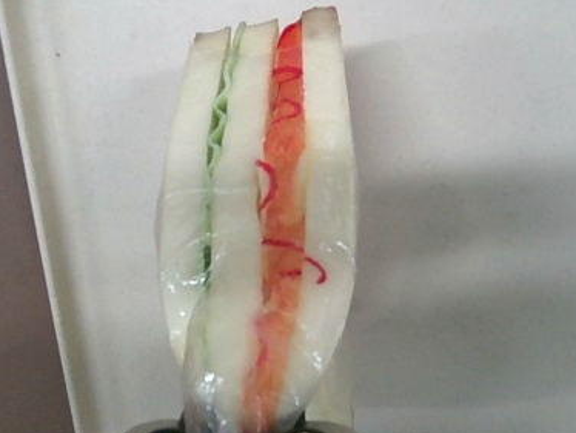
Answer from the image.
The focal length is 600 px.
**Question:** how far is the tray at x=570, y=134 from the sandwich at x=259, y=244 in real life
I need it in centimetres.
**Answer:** ~14.6 centimetres

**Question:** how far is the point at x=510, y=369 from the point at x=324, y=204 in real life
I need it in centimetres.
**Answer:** ~14.5 centimetres

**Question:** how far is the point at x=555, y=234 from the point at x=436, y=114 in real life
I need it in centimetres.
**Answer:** ~6.8 centimetres

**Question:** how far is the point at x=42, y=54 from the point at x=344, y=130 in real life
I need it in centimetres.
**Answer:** ~14.1 centimetres

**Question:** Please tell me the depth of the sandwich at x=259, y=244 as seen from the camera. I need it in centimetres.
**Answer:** I'd estimate 14.7 centimetres.

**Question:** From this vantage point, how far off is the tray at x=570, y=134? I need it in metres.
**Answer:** Approximately 0.227 metres.

